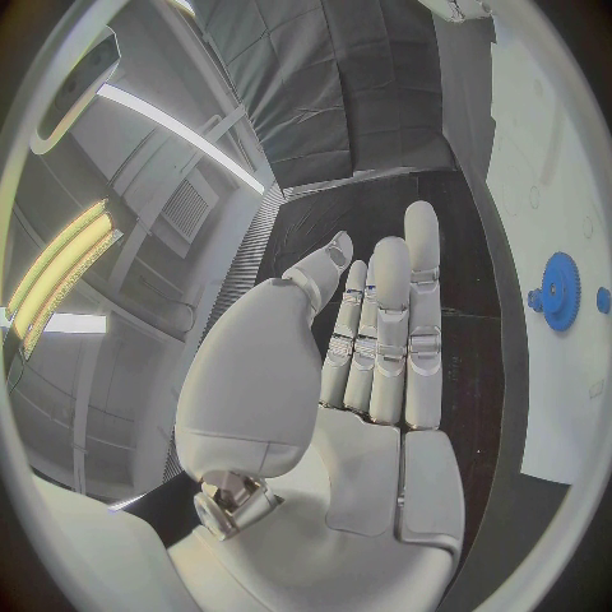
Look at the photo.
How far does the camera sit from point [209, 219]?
5.2 ft

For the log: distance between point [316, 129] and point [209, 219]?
4.3 ft

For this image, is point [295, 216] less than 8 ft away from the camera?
yep

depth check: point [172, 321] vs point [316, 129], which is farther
point [172, 321]

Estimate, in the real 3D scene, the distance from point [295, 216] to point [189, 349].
4.5 ft

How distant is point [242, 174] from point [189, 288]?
3.4 ft

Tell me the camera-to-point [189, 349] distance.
4.6 ft

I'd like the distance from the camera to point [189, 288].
4.7 ft

